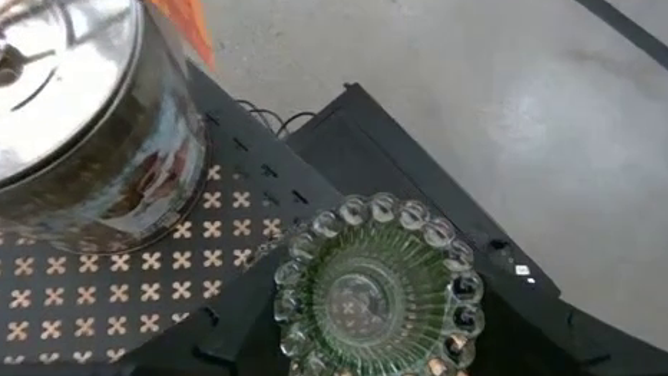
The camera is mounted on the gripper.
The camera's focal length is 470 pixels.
Q1. Say which is more distant from the camera: the point at column 49, row 81 or the point at column 400, row 10.
A1. the point at column 400, row 10

Q2. Is the point at column 463, row 12 or the point at column 522, row 323 the nearer one?
A2. the point at column 522, row 323

Q3. Is the point at column 518, row 26 more than 70 centimetres from where the picture was taken?
A3. yes

Q4. depth of the point at column 457, row 144
Answer in cm. Round it.
A4. around 123 centimetres

Q5. Depth estimate for the point at column 390, row 13, please. Answer in cm. Round it.
A5. around 132 centimetres

Q6. For the log: distance between the point at column 390, row 13 and the point at column 49, row 81? Answer in cm. Round it.
A6. around 133 centimetres

Q7. How far do you reckon the point at column 400, row 10 is from the point at column 518, row 26? Answer in cm. Round it.
A7. around 35 centimetres

